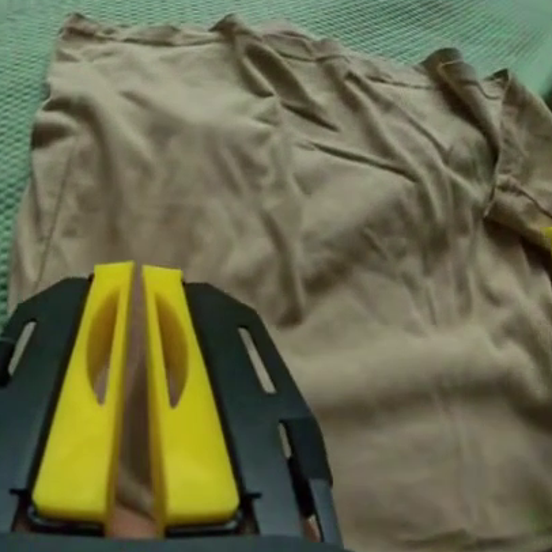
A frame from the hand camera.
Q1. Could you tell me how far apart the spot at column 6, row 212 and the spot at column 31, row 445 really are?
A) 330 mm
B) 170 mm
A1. B

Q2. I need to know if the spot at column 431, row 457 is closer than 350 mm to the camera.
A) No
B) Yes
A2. B

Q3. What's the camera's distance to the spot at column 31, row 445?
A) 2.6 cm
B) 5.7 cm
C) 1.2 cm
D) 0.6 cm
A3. B

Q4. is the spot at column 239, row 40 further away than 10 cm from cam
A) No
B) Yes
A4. B

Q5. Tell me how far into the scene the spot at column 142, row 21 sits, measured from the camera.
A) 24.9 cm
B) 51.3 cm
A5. A

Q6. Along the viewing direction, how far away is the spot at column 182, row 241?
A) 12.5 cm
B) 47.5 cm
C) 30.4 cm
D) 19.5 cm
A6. D

